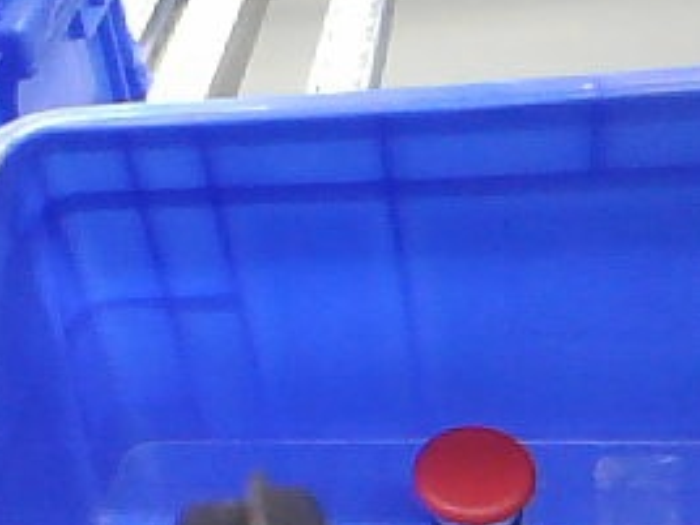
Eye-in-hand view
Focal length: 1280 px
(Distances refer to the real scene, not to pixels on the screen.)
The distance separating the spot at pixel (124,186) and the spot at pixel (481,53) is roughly 52 centimeters.
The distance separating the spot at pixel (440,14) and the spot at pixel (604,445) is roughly 57 centimeters.
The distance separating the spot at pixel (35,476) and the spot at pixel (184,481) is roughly 8 centimeters.
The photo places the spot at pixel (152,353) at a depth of 52 centimeters.
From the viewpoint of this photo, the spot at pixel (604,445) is 52 centimeters away.
